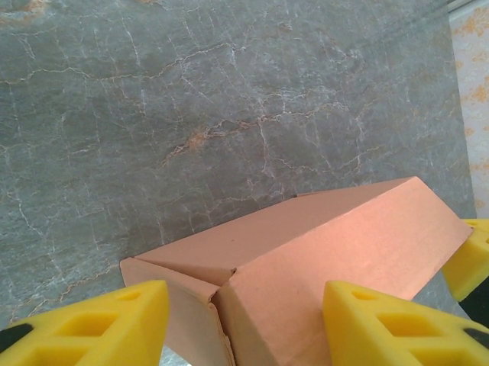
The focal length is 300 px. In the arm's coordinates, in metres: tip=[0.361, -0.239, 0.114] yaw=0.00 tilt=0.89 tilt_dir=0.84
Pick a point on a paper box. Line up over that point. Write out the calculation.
Paper box: at (247, 278)
Going straight down, the gripper lands at: (244, 294)
Gap right in the picture ≈ -0.002 m
Gap up in the picture ≈ 0.005 m
Picture right, in the arm's axes = (cos(yaw), sin(yaw)) = (cos(0.00), sin(0.00)) = (1.000, 0.000)
Picture up, in the arm's axes = (-sin(yaw), cos(yaw)) = (0.000, 1.000)
Move = gap right * picture right + gap up * picture up = -0.002 * (1.000, 0.000) + 0.005 * (0.000, 1.000) = (-0.002, 0.005) m
New position = tip + move = (0.361, -0.239) + (-0.002, 0.005) = (0.359, -0.234) m
Length of the move = sqrt((-0.002)^2 + 0.005^2) = 0.005 m
Lined up already (within 0.02 m)? 0.005 < 0.02, so yes
